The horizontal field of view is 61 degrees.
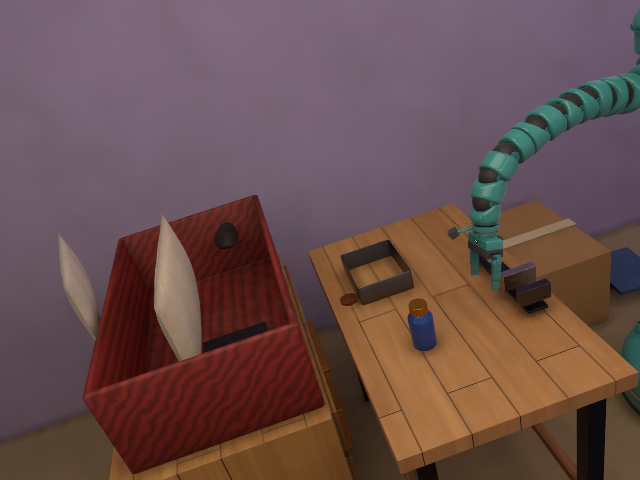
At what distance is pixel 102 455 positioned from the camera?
8.162ft

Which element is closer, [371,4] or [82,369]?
[371,4]

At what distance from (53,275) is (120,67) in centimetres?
97.2

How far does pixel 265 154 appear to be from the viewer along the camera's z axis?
235.2 cm

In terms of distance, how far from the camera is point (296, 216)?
8.272 ft

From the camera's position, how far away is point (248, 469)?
1466mm

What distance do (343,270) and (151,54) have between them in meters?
1.109

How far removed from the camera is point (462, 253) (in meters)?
1.818

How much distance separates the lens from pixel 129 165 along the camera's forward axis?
7.362 ft

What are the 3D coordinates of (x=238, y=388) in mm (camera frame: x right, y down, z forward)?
(-209, 382, 1388)

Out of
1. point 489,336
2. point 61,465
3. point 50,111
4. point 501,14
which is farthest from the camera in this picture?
point 61,465

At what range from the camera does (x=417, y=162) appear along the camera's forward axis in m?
2.532

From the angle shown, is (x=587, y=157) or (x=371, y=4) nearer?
(x=371, y=4)

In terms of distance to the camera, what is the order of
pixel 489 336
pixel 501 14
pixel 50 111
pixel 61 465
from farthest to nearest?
pixel 61 465
pixel 501 14
pixel 50 111
pixel 489 336

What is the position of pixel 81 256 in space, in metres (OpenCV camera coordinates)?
(-1.050, 0.073, 2.378)

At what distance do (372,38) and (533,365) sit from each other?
147.8 cm

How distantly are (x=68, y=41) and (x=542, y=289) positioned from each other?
183.4 cm

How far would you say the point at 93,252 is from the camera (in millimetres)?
2382

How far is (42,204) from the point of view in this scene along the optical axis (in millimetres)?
2238

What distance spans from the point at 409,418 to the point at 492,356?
0.931 feet

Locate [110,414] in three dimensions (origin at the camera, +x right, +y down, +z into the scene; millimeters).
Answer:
(-518, 432, 1336)

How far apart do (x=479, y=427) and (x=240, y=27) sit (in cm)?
166.4
